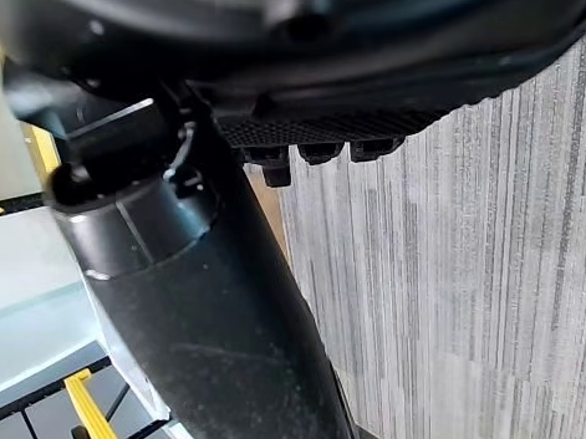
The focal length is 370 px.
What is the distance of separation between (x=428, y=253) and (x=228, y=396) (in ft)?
2.432

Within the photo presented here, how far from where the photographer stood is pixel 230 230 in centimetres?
6.1

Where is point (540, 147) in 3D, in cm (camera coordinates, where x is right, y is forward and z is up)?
(35.2, 55.9, 10.1)

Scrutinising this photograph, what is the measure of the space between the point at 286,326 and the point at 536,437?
86.5cm

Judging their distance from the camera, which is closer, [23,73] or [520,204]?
[23,73]

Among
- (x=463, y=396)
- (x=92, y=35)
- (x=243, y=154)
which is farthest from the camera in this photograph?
(x=463, y=396)

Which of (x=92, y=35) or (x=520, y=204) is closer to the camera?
(x=92, y=35)

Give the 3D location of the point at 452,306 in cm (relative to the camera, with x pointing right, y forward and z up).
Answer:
(31.3, 75.0, -17.4)

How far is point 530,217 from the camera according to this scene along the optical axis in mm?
595

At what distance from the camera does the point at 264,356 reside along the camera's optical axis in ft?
0.213

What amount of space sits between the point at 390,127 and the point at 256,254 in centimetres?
3.8

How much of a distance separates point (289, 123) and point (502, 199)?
64.0 cm

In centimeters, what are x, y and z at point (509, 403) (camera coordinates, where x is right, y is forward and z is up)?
(40.9, 71.7, -35.0)

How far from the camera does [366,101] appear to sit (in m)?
0.063

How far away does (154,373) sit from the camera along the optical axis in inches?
2.57

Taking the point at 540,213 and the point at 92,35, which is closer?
the point at 92,35

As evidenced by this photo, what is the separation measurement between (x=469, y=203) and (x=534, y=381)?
1.106ft

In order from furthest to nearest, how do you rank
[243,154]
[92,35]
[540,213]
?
[540,213] > [243,154] > [92,35]

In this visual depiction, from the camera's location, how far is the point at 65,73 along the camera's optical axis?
0.172ft

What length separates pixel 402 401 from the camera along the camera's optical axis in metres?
0.916

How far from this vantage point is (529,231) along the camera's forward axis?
0.603 m

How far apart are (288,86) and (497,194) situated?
0.653 m

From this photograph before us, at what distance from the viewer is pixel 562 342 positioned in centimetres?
61.8
